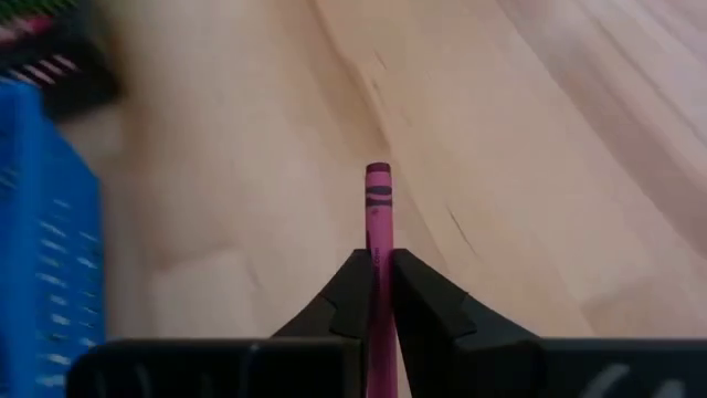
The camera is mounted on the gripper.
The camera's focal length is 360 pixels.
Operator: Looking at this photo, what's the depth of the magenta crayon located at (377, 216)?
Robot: Estimated at 104 millimeters.
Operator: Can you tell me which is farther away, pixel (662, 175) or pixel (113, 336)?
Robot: Pixel (662, 175) is further.
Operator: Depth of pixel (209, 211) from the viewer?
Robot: Maybe 182 millimeters.
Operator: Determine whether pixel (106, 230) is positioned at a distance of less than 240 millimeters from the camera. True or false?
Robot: true
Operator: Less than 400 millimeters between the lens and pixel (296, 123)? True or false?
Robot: true
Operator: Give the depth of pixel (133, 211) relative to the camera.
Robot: I'd estimate 183 millimeters.
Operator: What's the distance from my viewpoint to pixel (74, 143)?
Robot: About 201 millimeters.
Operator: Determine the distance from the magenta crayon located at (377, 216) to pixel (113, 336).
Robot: roughly 138 millimeters
